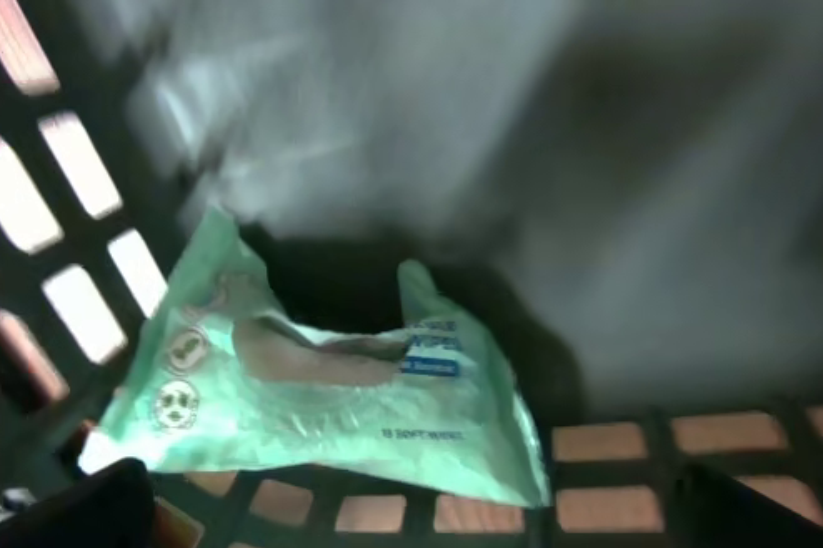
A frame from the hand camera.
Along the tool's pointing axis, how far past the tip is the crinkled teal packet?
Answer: 5.0 cm.
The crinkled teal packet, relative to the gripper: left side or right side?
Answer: Left.
